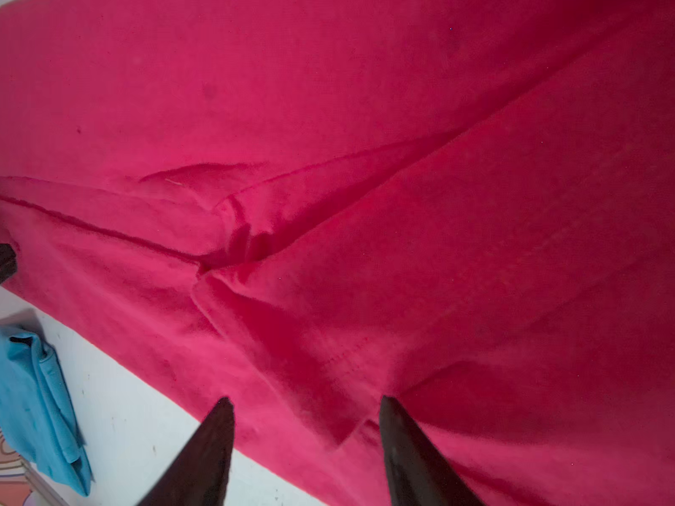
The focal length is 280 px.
Compare the point at <174, 188> with the point at <527, 166>: which one is closer to the camera?
Answer: the point at <527, 166>
How far does the point at <549, 103> sit from the point at <57, 422>? No need to be exact.
Answer: 0.48 m
distance from camera to the point at <639, 43>? No need to be exact.
Answer: 0.07 m
Of the point at <331, 147> and the point at <57, 422>, which sits deeper in the scene?
Answer: the point at <57, 422>
I wonder if the point at <253, 39> is further away from the camera than the point at <549, 103>.
Answer: yes
How far is the point at <527, 166> to the point at <174, 188>? No need to be exact.
Answer: 0.14 m
For the log: distance between the point at <331, 147> and the point at <639, 43>? No need to be exact.
Answer: 0.08 m
